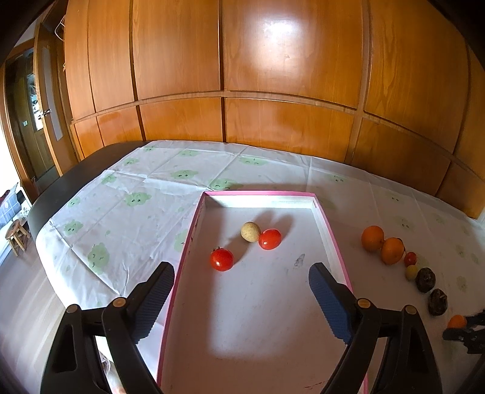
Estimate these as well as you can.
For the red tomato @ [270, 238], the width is 3.0 centimeters.
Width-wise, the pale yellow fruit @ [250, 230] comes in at 2.5 centimeters.
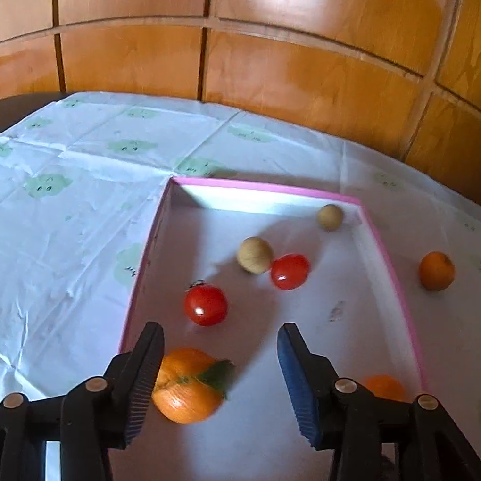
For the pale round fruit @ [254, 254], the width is 2.6 centimeters.
